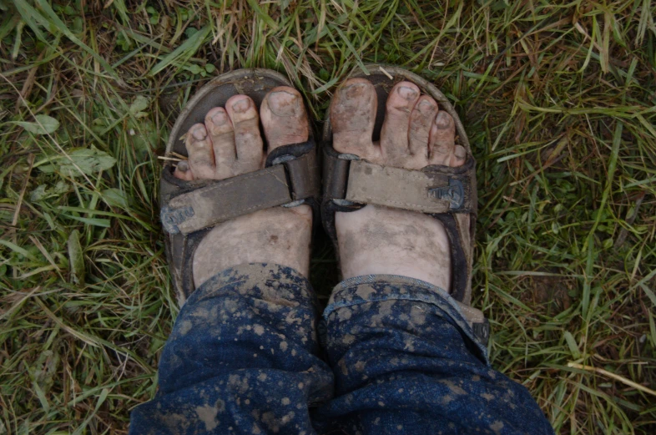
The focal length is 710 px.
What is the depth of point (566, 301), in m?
0.60
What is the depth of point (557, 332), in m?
0.60
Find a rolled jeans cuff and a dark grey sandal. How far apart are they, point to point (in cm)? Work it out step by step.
Rolled jeans cuff: pixel (407, 295), depth ≈ 51.1 cm
Dark grey sandal: pixel (409, 187), depth ≈ 56.7 cm
Gap in the image plane ≈ 8.0 cm
Depth gap = 56.7 - 51.1 = 5.6 cm
Distance = √(gap in the image plane² + depth gap²) = √(8.0² + 5.6²) = 9.8 cm
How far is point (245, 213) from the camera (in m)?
0.57
